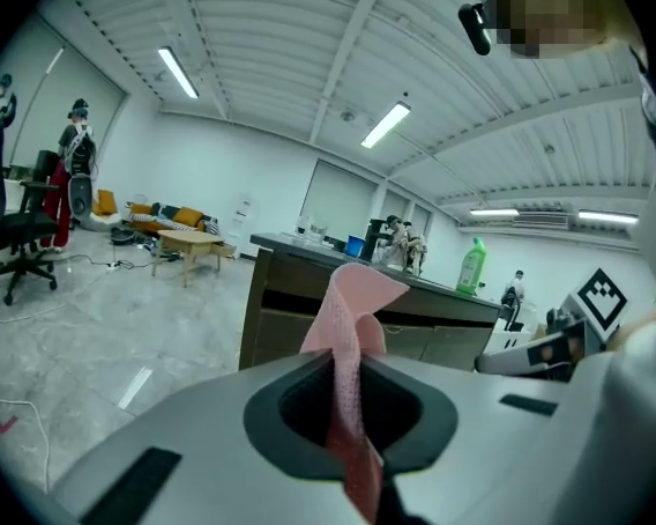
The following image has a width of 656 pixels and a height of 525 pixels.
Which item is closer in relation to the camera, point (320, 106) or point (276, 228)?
point (320, 106)

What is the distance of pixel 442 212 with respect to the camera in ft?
13.742

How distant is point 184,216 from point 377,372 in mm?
3969

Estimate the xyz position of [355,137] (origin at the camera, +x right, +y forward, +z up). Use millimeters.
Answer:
(487, 2863, 2370)

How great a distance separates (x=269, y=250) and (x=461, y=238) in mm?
5897

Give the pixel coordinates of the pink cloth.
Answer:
[349,308]

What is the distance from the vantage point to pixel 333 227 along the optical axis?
389.3cm

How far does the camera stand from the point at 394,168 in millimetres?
3504

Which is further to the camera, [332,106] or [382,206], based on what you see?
[382,206]

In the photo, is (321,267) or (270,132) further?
(270,132)

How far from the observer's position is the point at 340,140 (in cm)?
313.1

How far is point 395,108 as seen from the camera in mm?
1554

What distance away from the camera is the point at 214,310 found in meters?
1.349

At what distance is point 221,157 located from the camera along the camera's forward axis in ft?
9.633

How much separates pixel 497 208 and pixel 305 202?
4.170 m

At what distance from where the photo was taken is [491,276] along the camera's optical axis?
10.869ft

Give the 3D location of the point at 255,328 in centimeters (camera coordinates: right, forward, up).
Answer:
(-10.3, 23.0, -9.4)

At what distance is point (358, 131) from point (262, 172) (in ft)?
6.617
